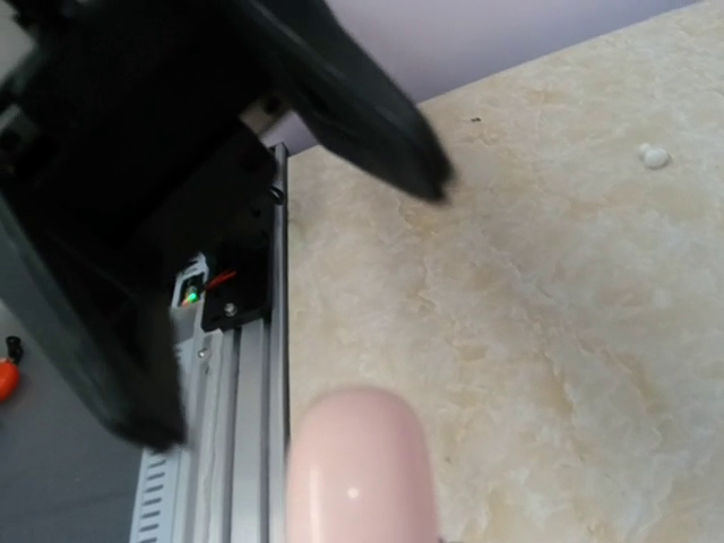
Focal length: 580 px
Q: Compare the depth of the point at [266, 104] and the point at [639, 479]; which is closer to the camera?
A: The point at [266, 104].
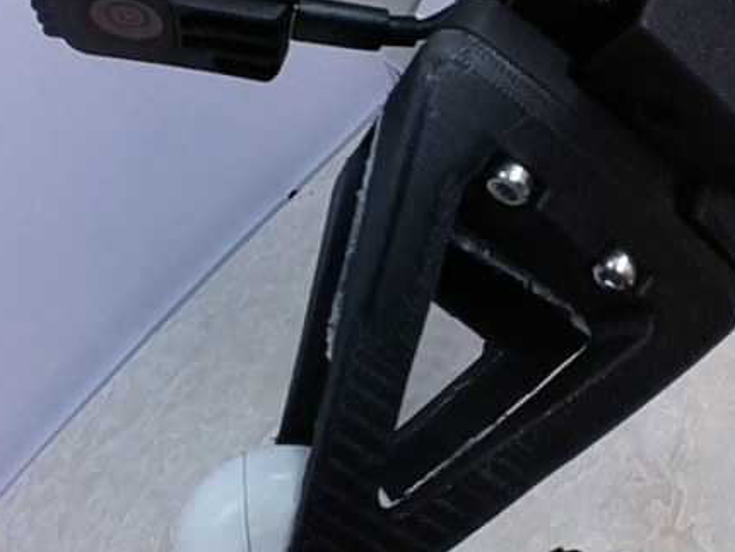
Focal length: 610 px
Q: Compare the depth of the point at [344, 74] and the point at [79, 520]; which is closer to the camera?
A: The point at [79, 520].
